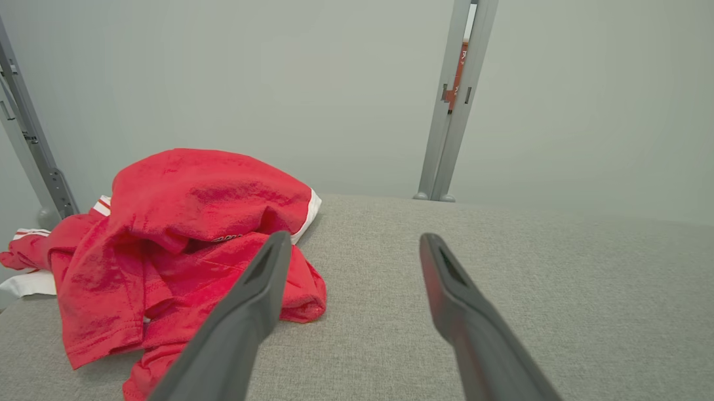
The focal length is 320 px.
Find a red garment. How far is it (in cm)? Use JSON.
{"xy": [148, 257], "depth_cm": 26.8}
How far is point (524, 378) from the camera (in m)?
0.060
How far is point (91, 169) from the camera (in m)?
0.827
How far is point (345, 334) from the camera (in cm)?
27.8
